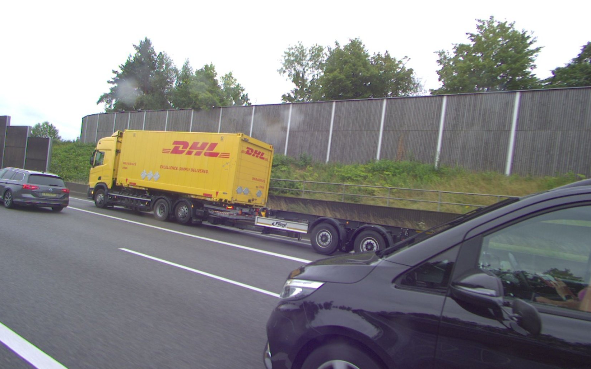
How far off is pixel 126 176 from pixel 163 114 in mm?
23294

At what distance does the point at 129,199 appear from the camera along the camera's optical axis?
16.8 metres

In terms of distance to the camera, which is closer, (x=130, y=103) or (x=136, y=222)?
(x=136, y=222)

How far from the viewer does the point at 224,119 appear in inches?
1335

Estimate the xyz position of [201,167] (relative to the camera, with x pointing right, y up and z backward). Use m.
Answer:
(-4.00, 0.68, -14.94)

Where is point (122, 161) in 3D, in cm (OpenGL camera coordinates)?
(-866, 108, -1757)

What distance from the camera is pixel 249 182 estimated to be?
1367 cm

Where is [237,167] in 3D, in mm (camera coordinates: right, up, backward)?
(-2313, 643, -14023)

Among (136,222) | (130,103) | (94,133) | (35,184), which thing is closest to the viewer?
(35,184)

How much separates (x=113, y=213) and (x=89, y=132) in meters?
37.4

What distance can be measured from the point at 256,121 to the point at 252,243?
21.1 metres

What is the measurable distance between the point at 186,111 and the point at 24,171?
1568 cm

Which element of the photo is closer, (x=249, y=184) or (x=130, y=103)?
(x=249, y=184)

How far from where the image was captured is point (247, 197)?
1363 centimetres

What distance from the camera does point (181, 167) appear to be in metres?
15.5

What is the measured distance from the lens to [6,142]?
35213 millimetres

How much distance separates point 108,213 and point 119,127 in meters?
31.3

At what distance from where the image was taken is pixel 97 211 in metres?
16.2

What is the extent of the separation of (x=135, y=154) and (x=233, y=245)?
28.9 feet

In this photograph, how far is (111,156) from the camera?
18441 mm

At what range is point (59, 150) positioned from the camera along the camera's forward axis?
43.9 meters

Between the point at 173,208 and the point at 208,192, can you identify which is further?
the point at 173,208

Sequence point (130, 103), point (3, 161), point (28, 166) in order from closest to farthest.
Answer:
point (28, 166) → point (3, 161) → point (130, 103)
